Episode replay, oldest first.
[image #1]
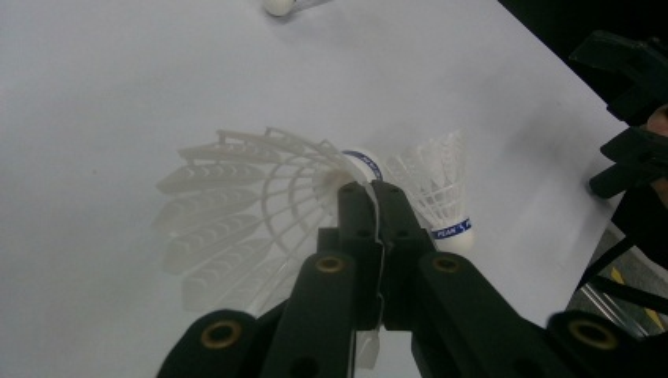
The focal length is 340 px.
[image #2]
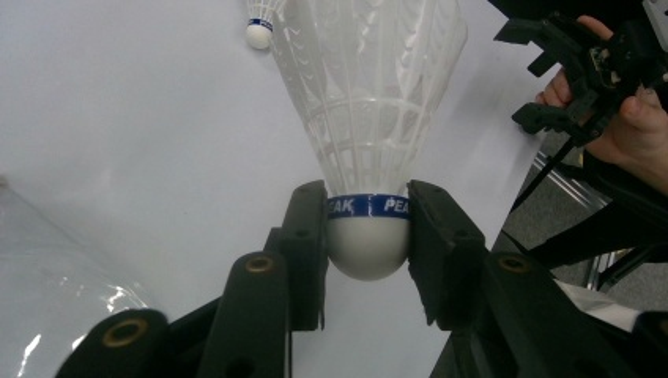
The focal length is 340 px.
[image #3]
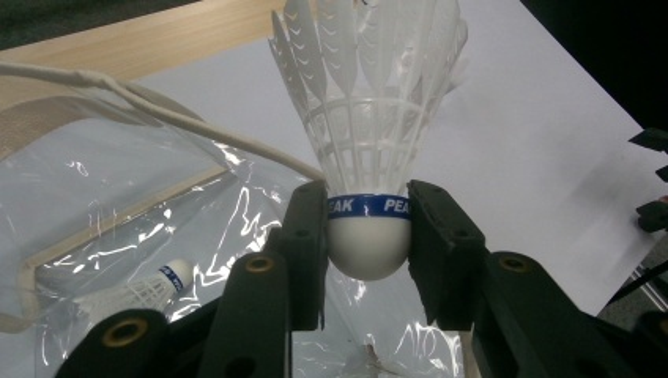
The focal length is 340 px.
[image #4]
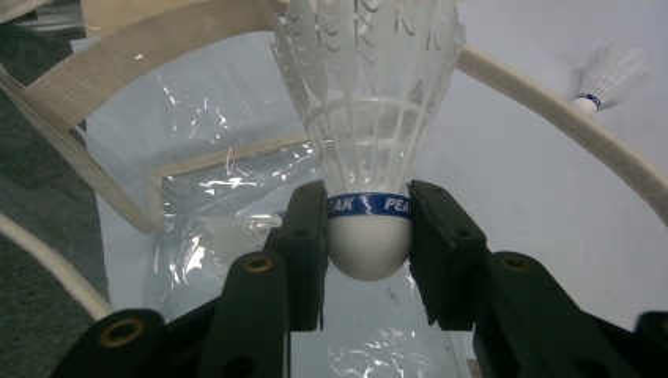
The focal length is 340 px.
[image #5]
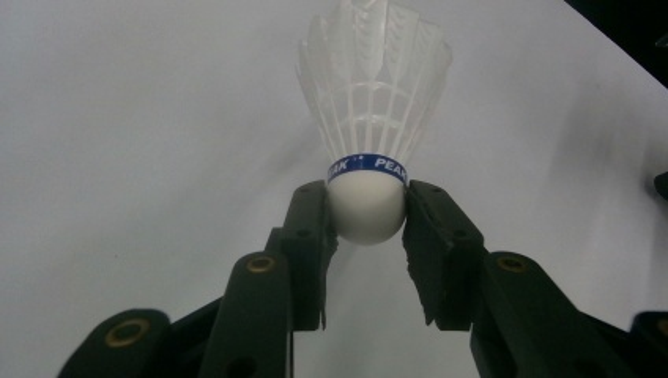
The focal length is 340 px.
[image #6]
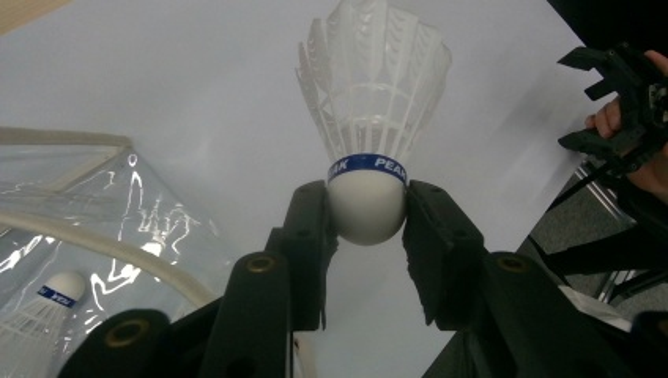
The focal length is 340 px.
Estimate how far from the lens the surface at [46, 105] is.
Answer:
around 29.8 cm
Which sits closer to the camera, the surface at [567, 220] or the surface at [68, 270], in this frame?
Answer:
the surface at [68, 270]
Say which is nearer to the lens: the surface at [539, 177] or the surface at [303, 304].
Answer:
the surface at [303, 304]
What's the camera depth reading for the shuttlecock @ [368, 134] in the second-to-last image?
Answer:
around 9.0 cm
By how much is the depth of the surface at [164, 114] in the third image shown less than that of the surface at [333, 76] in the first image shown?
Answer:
12.4 cm
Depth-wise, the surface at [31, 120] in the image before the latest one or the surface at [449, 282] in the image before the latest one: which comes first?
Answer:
the surface at [449, 282] in the image before the latest one
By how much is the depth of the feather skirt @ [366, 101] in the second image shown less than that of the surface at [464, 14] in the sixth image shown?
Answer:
35.8 cm
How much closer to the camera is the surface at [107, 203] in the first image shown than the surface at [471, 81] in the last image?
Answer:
25.7 cm
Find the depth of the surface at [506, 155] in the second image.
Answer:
around 41.2 cm
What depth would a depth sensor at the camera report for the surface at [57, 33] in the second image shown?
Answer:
around 29.4 cm
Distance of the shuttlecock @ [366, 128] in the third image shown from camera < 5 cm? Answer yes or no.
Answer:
no
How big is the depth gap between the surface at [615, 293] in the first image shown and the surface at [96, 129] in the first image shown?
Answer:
around 94.8 cm
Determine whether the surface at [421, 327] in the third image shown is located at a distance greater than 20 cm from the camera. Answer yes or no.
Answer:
yes
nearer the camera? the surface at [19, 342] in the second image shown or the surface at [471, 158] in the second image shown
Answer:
the surface at [19, 342] in the second image shown
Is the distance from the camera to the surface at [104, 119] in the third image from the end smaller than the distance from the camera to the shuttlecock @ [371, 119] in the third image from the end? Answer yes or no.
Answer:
no
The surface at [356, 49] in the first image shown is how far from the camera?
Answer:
around 30.1 cm
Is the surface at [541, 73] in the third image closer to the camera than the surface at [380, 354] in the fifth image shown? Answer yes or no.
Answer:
no
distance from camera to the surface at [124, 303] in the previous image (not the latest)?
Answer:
around 13.3 cm
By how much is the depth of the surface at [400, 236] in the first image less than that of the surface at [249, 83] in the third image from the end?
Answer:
24.2 cm
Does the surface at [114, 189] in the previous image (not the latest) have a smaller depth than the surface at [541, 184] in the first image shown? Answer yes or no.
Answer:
yes
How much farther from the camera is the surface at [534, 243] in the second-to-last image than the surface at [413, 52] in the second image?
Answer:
12.6 cm
